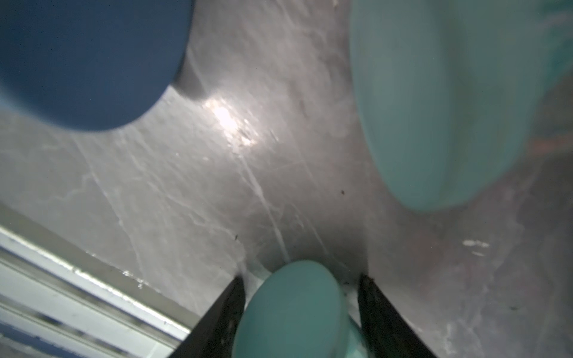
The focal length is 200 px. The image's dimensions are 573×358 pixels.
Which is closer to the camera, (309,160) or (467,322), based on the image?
(309,160)

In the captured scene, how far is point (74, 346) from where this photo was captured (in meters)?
0.108

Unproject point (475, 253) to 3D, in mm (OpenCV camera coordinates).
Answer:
(81, 32, 88)

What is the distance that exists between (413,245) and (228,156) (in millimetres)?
83

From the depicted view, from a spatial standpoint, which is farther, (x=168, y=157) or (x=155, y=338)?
(x=155, y=338)

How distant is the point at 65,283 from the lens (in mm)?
91

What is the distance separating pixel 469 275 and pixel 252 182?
0.108m

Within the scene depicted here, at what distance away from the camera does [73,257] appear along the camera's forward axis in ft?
0.280

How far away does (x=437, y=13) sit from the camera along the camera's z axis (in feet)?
0.172

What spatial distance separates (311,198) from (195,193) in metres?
0.043

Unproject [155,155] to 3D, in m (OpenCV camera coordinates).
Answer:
(-0.046, -0.006, 0.068)

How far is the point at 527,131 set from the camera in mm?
66

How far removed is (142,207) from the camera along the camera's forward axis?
0.249 ft

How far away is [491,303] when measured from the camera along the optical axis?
10.3cm

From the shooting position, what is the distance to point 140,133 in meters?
0.065

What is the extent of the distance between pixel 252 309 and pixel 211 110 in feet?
0.223

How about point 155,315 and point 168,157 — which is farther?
point 155,315

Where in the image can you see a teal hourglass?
[294,309]
